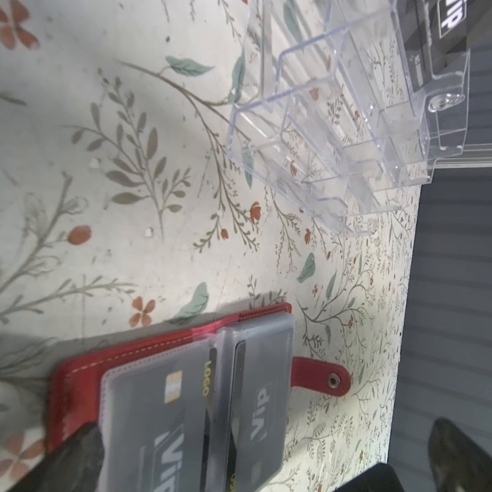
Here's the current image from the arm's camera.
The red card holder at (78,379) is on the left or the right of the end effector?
Left
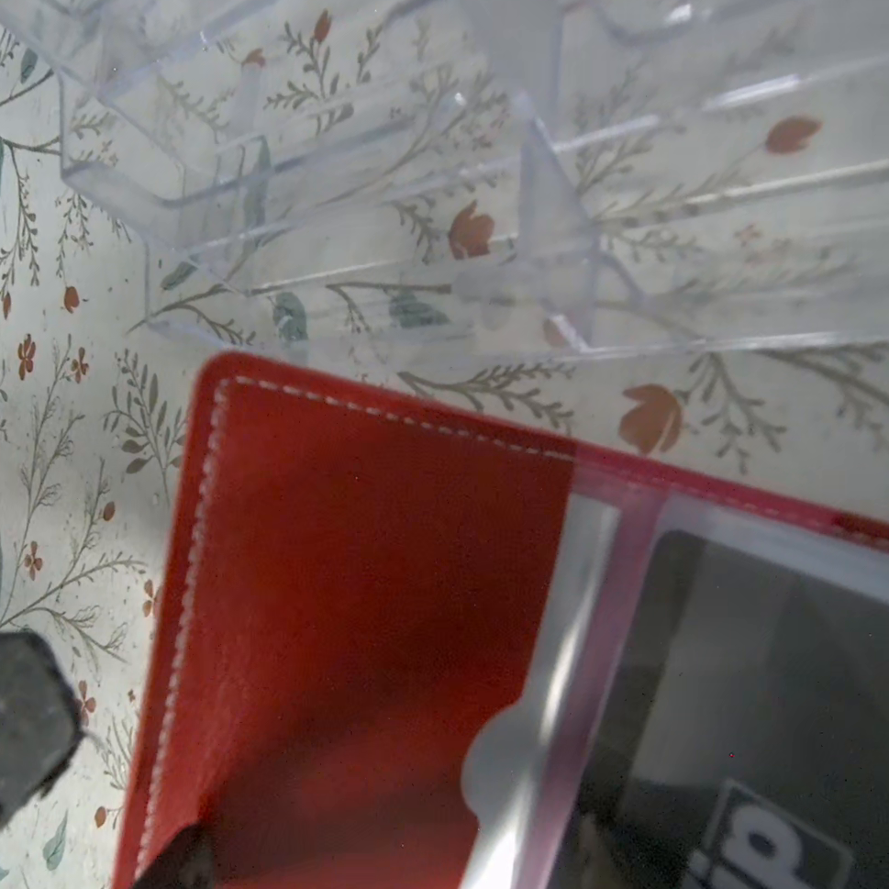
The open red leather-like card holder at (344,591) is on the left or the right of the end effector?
Left
